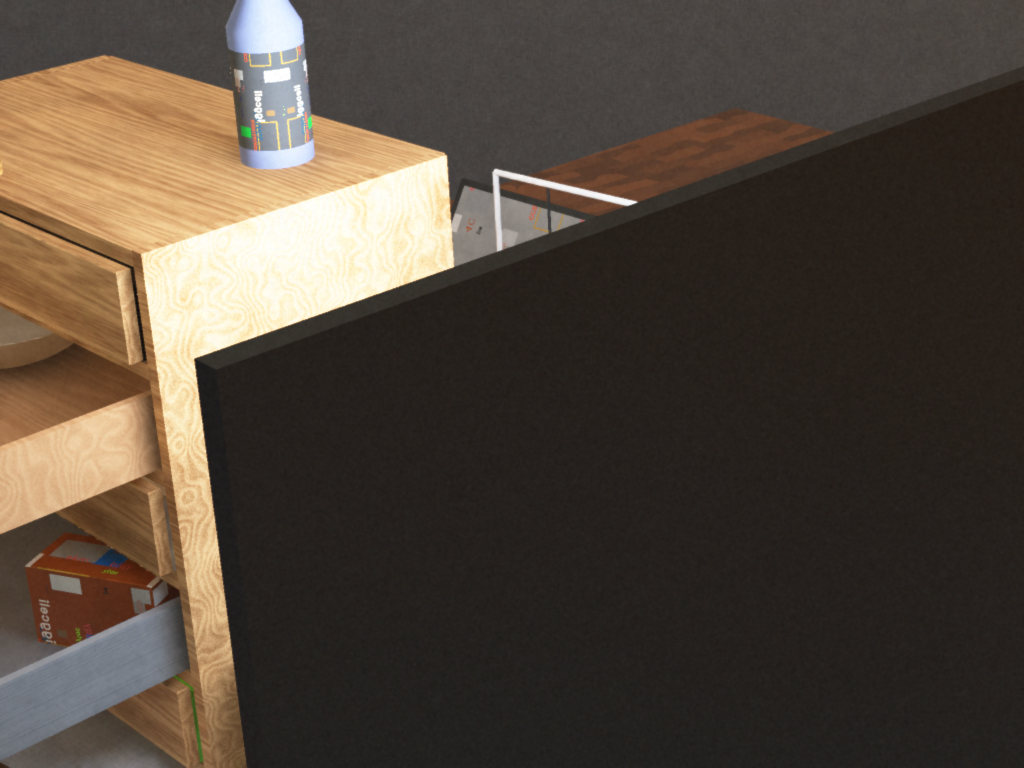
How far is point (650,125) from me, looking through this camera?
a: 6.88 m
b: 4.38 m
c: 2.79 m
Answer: b
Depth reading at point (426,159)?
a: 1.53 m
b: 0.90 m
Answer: a
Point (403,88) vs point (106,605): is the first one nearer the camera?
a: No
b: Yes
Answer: a
